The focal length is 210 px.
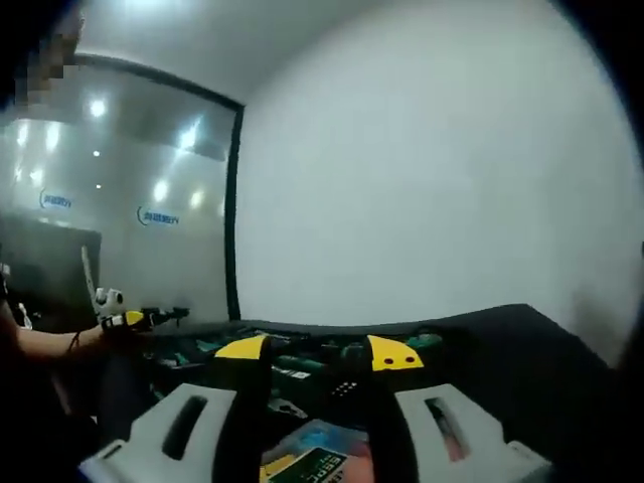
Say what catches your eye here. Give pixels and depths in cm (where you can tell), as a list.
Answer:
- glass partition (121,221)
- colourful printed card (320,461)
- toolbox (302,354): 31.9 cm

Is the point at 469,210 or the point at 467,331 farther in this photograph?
the point at 469,210

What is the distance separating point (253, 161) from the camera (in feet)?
3.842

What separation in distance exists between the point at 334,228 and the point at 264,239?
0.409 metres

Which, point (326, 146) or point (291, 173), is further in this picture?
point (291, 173)

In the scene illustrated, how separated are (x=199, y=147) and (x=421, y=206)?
1297 millimetres

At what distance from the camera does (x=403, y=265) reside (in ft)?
1.972

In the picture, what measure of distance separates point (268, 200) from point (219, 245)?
0.415 meters

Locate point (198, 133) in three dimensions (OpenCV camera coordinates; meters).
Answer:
(-0.807, -0.715, 1.117)

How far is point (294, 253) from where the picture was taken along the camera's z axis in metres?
0.878

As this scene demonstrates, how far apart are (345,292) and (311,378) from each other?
0.505 meters

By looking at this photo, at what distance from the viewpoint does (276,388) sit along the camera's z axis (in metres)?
0.191

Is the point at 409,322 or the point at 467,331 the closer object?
the point at 467,331

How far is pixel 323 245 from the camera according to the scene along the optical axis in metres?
0.791

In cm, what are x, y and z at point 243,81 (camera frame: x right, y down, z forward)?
(-60.1, -124.5, 123.2)

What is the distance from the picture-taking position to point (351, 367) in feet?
0.779

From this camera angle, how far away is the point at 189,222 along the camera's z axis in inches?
39.85

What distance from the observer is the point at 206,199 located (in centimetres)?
112.2
